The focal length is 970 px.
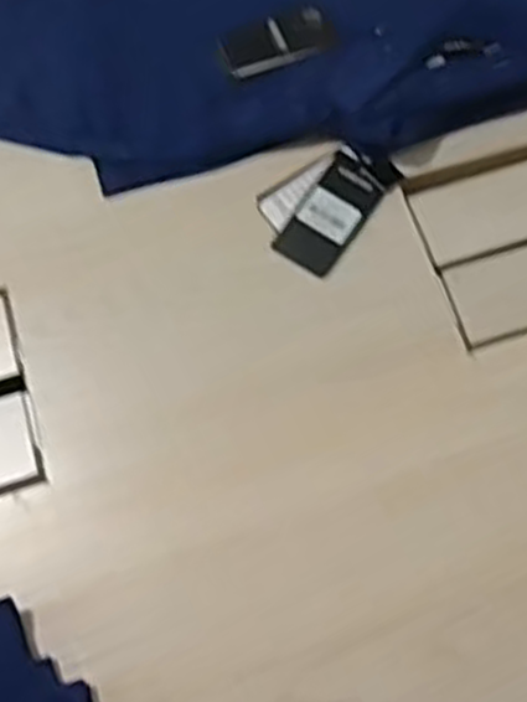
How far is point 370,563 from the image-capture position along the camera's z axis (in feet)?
2.10

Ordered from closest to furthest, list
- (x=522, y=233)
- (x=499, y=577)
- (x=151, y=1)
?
1. (x=499, y=577)
2. (x=522, y=233)
3. (x=151, y=1)

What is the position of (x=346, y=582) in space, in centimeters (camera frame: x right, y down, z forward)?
(5.4, 14.8, 63.5)

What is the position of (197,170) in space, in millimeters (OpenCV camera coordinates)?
(-50, -137, 735)

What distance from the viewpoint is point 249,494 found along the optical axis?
65.4cm

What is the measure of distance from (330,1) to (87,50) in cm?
20.0

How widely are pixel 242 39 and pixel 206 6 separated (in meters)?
0.04

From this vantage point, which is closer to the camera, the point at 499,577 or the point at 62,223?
the point at 499,577

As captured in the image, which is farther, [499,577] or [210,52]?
[210,52]

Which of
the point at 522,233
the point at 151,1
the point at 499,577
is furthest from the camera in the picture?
the point at 151,1

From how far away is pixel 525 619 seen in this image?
0.64m

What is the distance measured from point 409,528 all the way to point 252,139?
0.31 metres

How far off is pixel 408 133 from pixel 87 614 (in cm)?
41.0

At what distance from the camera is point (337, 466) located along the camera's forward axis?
66.0 cm

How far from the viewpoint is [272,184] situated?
0.73 m

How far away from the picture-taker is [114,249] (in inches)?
28.06

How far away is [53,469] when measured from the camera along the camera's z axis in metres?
0.67

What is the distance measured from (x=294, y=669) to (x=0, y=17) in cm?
55.2

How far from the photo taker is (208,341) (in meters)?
0.69

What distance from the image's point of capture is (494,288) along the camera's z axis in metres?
0.70

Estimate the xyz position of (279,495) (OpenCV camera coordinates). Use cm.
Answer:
(1.1, 9.5, 65.4)

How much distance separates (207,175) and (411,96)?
169 millimetres
